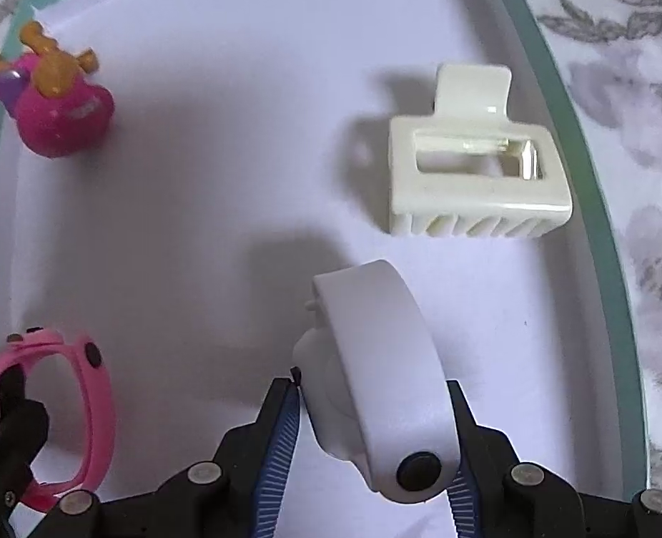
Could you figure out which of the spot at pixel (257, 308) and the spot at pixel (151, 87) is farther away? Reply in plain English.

The spot at pixel (151, 87) is farther.

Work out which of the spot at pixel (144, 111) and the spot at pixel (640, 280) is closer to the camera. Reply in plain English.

The spot at pixel (640, 280) is nearer the lens.

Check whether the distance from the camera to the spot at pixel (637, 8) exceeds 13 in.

no

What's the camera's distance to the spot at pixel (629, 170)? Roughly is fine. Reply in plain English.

About 5 in from the camera.

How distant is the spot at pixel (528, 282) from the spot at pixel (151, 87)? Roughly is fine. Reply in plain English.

7 in

